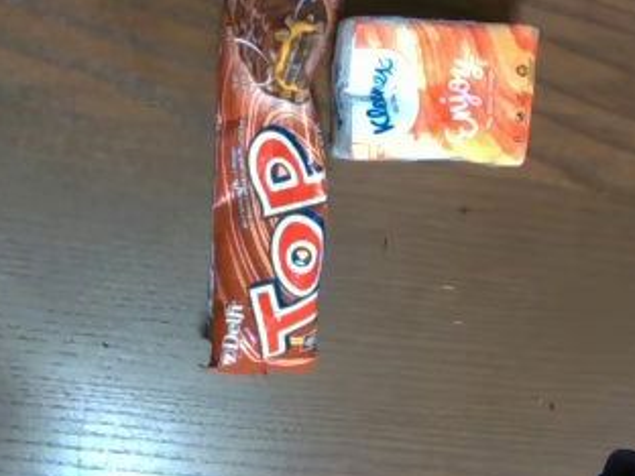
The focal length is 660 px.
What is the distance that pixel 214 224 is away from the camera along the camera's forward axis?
259 mm

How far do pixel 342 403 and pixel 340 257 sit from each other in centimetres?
6.9

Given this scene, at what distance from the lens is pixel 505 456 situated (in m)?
0.331

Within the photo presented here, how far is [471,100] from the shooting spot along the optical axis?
0.248m

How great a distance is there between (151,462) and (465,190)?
0.182 m

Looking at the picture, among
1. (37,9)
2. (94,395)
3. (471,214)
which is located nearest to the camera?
(37,9)

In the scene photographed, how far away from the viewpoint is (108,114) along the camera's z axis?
24.8 cm

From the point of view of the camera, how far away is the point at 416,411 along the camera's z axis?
312mm

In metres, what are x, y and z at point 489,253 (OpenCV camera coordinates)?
(0.077, 0.007, 0.303)

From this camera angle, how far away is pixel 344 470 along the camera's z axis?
0.309 m

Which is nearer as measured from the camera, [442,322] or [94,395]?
[94,395]

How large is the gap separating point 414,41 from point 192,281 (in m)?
0.127

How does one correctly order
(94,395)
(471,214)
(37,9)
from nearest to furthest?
(37,9), (94,395), (471,214)

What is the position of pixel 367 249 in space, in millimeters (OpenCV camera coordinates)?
(21, 5, 287)

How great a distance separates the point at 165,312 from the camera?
0.889 feet

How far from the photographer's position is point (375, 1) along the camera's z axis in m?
0.265

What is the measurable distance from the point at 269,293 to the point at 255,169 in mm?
48

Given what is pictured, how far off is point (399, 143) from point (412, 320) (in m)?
0.091

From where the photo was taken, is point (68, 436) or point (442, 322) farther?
point (442, 322)

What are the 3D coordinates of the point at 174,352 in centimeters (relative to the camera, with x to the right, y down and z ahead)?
(-6.1, 4.9, 27.6)

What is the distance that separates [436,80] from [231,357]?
5.18 inches

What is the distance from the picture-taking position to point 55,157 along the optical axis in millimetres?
247

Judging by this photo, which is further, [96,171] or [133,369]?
[133,369]
